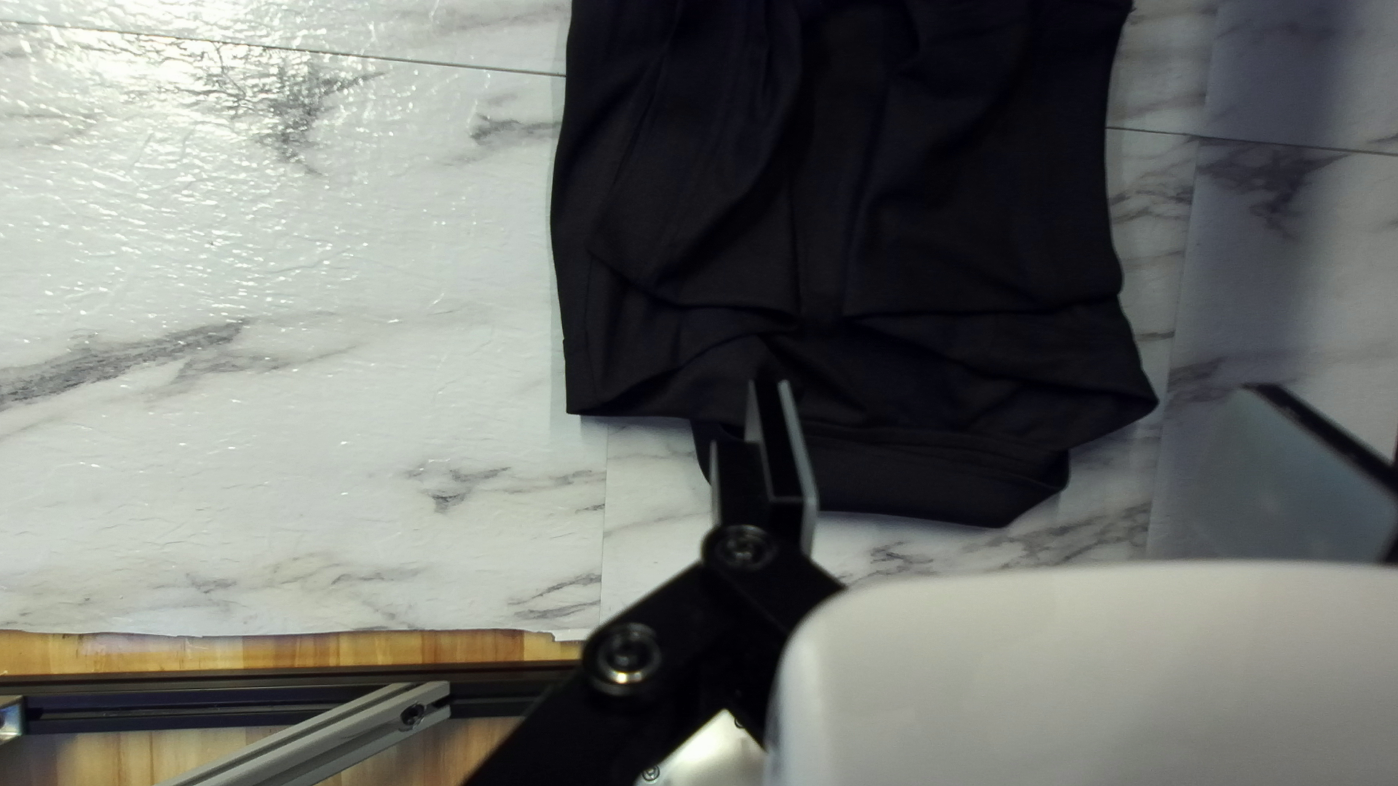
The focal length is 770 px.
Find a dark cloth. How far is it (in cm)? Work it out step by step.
Pixel: (832, 228)
Endpoints: (555, 263), (1118, 263)
Size in pixels = 1118 - 555 = 563 px
Actual size ≈ 27.8 cm
Depth = focal length × actual size / size in pixels = 770 × 27.8 / 563 = 38.0 cm
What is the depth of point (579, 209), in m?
0.356
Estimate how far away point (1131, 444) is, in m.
0.426
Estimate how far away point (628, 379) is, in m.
0.360
